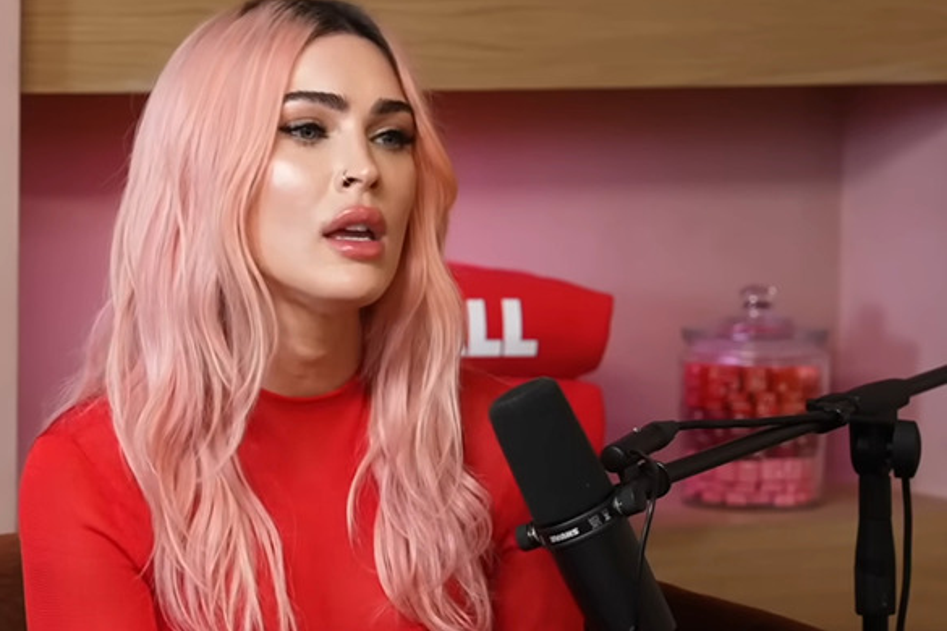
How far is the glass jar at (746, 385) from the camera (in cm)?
276.3
